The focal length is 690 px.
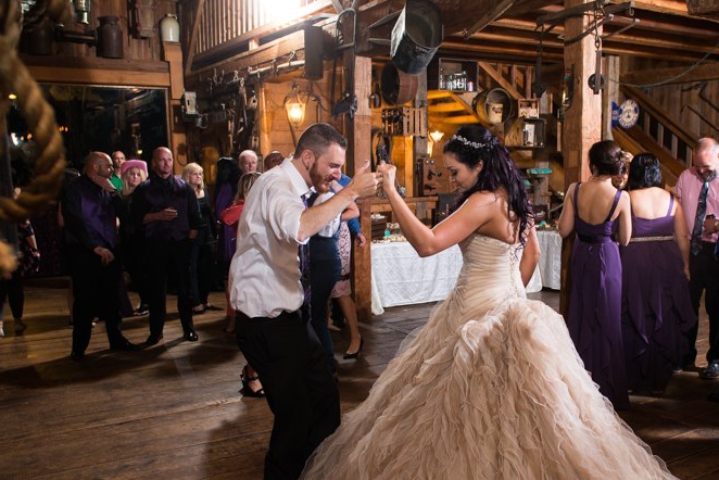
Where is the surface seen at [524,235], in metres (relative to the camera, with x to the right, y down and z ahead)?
(0.71, -0.02, 2.93)

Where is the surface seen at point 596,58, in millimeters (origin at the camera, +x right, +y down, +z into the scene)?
(1653, -1263, 4730)

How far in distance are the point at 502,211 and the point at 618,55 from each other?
8492mm

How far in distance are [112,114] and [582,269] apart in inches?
352

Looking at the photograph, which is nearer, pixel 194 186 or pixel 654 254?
pixel 654 254

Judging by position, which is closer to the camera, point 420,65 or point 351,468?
point 351,468

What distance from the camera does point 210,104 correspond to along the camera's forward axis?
11.4 m

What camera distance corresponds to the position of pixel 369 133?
272 inches

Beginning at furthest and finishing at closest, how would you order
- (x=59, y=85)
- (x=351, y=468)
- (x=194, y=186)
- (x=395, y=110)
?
1. (x=59, y=85)
2. (x=395, y=110)
3. (x=194, y=186)
4. (x=351, y=468)

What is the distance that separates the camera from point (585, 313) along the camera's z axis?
421cm

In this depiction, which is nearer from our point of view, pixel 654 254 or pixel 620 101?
pixel 654 254

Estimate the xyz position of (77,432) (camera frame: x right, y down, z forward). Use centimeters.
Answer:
(-161, 112, 405)

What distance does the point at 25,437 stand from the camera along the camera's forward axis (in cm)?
400

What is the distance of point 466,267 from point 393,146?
8.90 metres

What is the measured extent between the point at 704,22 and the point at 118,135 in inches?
334

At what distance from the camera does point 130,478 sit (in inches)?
133

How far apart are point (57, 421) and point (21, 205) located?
3904 millimetres

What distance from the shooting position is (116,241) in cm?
595

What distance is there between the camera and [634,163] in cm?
453

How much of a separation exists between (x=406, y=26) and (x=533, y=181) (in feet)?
17.7

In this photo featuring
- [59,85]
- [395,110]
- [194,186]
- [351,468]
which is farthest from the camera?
[59,85]

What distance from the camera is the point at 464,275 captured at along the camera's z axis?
2.83m

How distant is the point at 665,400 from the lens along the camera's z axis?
14.0ft
